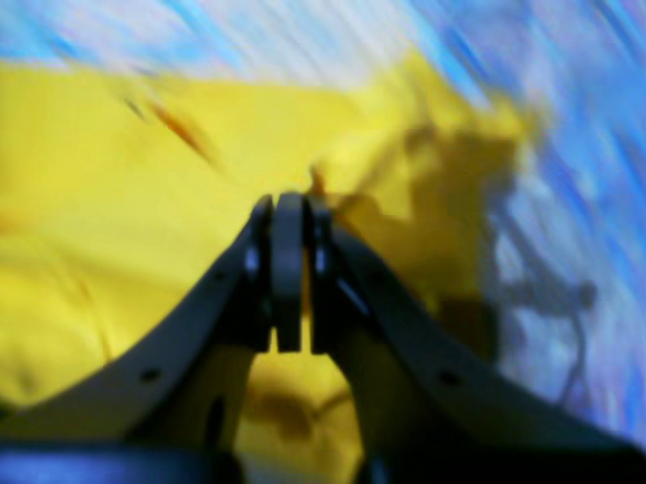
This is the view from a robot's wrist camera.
<question>Can you tell how far the point at (198,368) is from the camera in m? Format: JSON</question>
<answer>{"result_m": 0.060}</answer>
<question>What distance is there between the point at (529,433) and the point at (198,368) in m? Format: JSON</question>
<answer>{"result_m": 0.048}</answer>
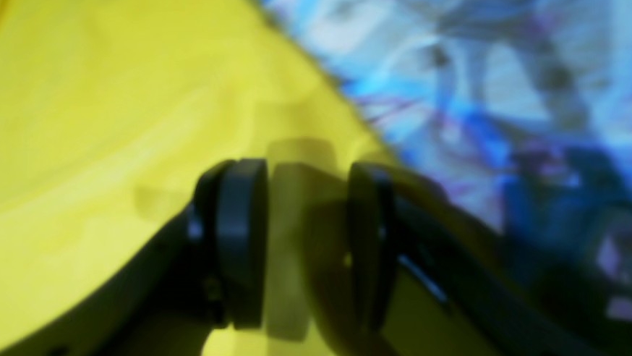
<question>Can you tell how far the point at (372,93) is from the camera in m? Format: JSON</question>
<answer>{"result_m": 0.126}</answer>
<question>What distance is there between the point at (41,247) and the point at (372,93) in m? Format: JSON</question>
<answer>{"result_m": 0.135}</answer>
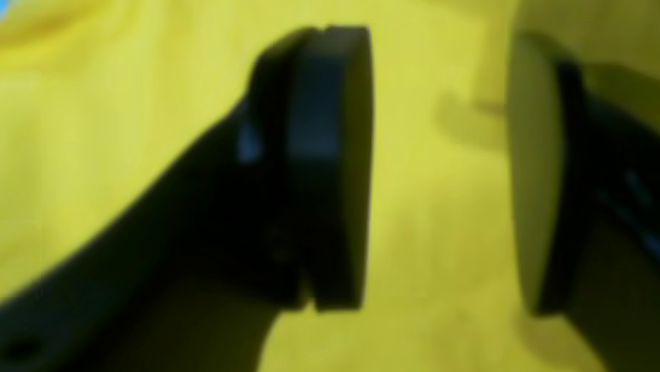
<question>Can you tell how far the point at (91,35) is from the camera in m? Format: JSON</question>
<answer>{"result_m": 0.269}</answer>
<question>What distance is there between the point at (261,105) and the point at (424,131) in m? Format: JSON</question>
<answer>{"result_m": 0.121}</answer>
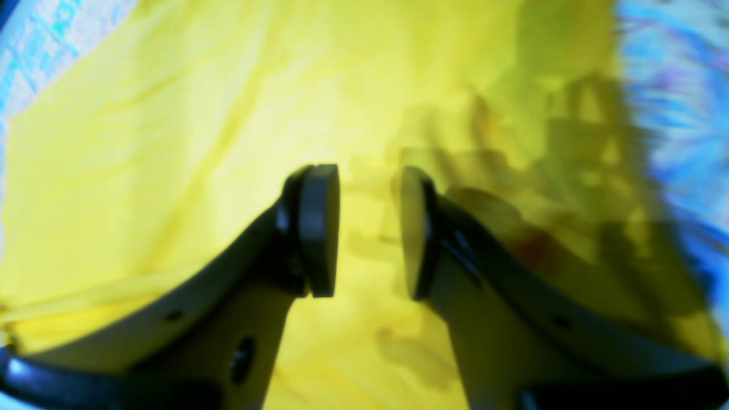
<question>Can you tell how far the point at (691,225) is from the camera in m? Format: JSON</question>
<answer>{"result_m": 0.132}</answer>
<question>What distance is there between the point at (594,60) and the point at (244,218) in m? Format: JSON</question>
<answer>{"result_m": 0.229}</answer>
